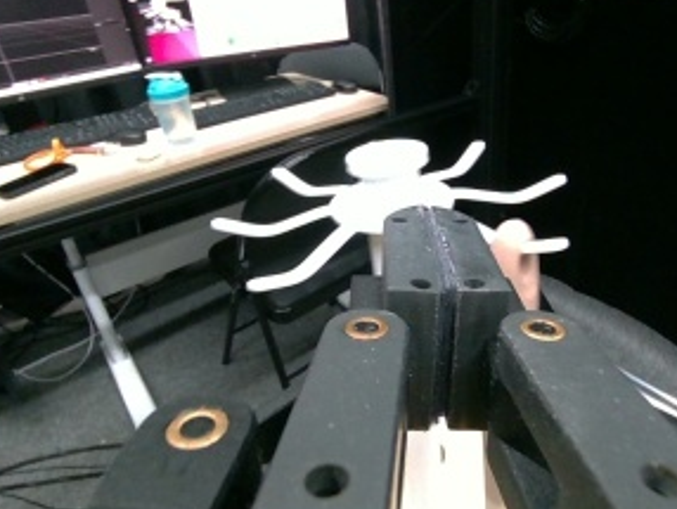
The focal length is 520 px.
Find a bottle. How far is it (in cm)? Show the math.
Location: (169, 100)
Edge pixels: (153, 111), (190, 104)
Span in the image = √((190 − 153)² + (111 − 104)²) = 38 px
Real span ≈ 8.6 cm
Depth = focal length × real span ÷ span in the image = 520 × 8.6 ÷ 38 = 117.7 cm
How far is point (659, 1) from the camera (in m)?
1.075
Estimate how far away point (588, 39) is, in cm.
123.7
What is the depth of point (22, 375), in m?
1.657
